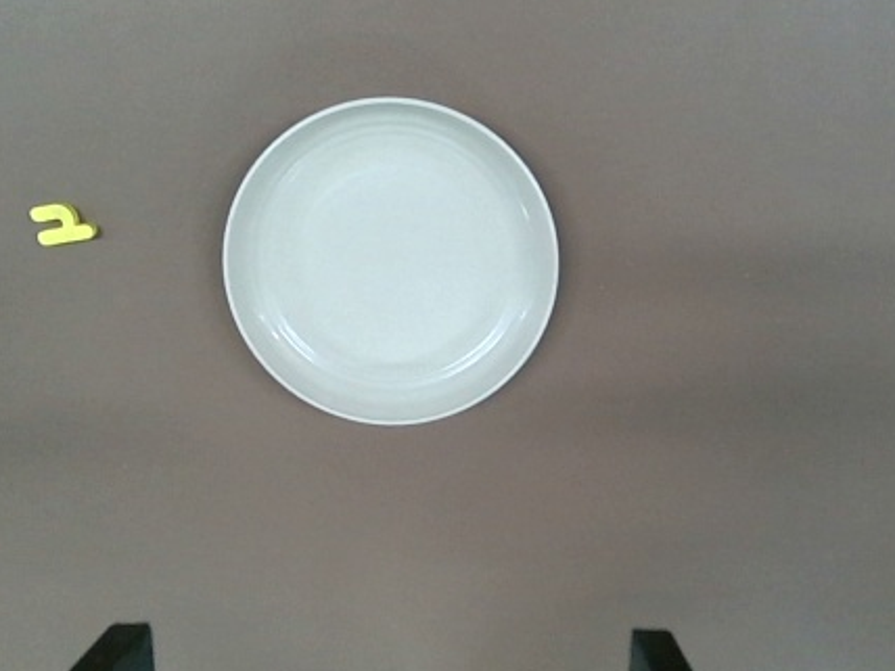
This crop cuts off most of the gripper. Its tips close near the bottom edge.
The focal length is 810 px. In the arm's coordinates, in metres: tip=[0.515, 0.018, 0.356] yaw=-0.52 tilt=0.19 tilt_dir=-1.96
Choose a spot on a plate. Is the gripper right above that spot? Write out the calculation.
Plate: at (394, 245)
Spot straight below the gripper: (414, 277)
Offset right in the picture ≈ -0.012 m
Offset up in the picture ≈ 0.019 m
Picture right, in the arm's axes = (cos(yaw), sin(yaw)) = (cos(-0.52), sin(-0.52)) = (0.868, -0.497)
Picture up, in the arm's axes = (-sin(yaw), cos(yaw)) = (0.497, 0.868)
Move = offset right × picture right + offset up × picture up = -0.012 × (0.868, -0.497) + 0.019 × (0.497, 0.868) = (-0.001, 0.022) m
Target = tip + move = (0.515, 0.018) + (-0.001, 0.022) = (0.514, 0.040) m
Length of the move = √((-0.001)² + 0.022²) = 0.022 m
Lined up (within 0.02 m)? 0.022 ≥ 0.02, so no
